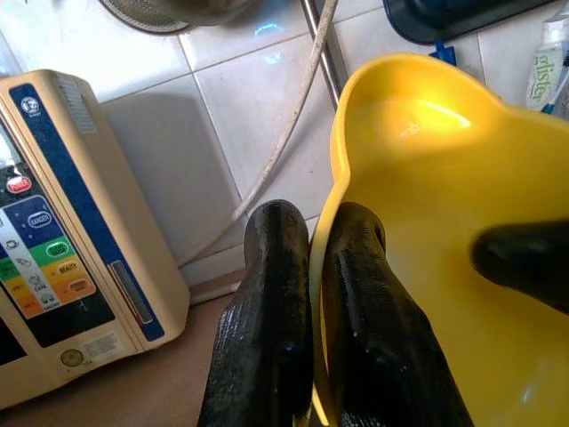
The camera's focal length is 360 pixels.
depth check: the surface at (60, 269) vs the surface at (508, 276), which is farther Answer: It's the surface at (60, 269).
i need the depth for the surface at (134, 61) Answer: Its depth is about 45 cm.
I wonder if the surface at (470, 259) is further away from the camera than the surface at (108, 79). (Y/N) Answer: N
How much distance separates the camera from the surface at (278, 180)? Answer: The camera is 50 cm from the surface at (278, 180).
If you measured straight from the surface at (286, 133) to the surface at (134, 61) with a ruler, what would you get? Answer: Looks like 21 cm.
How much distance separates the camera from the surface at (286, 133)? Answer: Roughly 46 cm.
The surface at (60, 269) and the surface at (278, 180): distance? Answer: They're about 28 cm apart.
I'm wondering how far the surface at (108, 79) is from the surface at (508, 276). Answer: It's about 49 cm.
